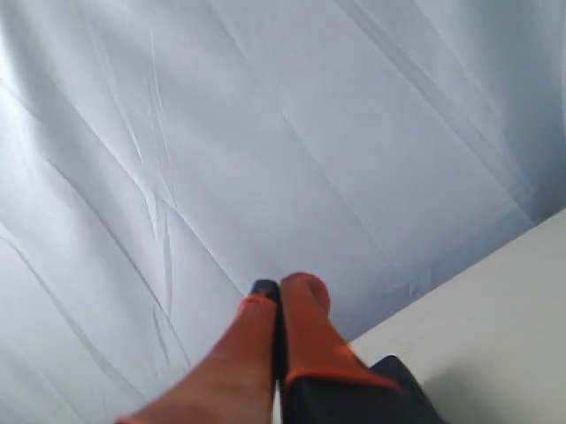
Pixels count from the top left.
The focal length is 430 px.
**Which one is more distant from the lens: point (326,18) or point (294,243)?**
Point (294,243)

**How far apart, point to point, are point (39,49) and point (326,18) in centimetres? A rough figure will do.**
40 centimetres

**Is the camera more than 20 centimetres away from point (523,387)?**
Yes

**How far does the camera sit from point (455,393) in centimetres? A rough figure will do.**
47 centimetres

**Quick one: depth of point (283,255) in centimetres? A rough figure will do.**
70 centimetres

